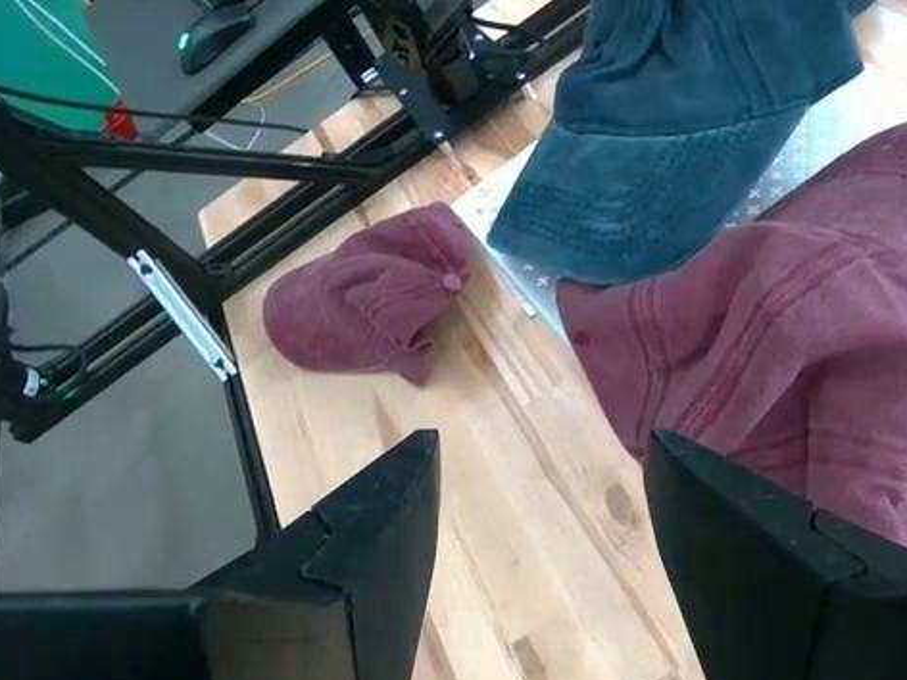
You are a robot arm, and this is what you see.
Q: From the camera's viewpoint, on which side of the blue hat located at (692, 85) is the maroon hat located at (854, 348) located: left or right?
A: right
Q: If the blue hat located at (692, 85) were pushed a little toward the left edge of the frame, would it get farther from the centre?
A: no
